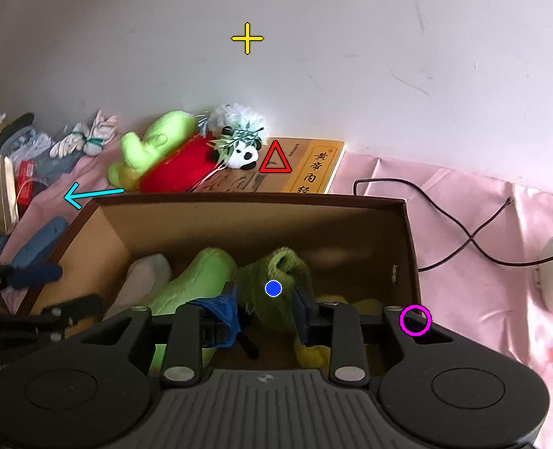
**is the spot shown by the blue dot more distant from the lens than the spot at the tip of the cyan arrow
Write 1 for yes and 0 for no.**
0

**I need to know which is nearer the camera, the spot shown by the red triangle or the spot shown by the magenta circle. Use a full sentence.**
In the comparison between the spot shown by the red triangle and the spot shown by the magenta circle, the closer to the camera is the spot shown by the magenta circle.

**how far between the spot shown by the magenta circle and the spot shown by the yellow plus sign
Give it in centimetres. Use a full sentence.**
In the real scene, the spot shown by the magenta circle and the spot shown by the yellow plus sign are separated by 44.9 cm, point to point.

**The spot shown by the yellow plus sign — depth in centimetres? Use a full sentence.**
From the lens, the spot shown by the yellow plus sign is about 38.2 cm away.

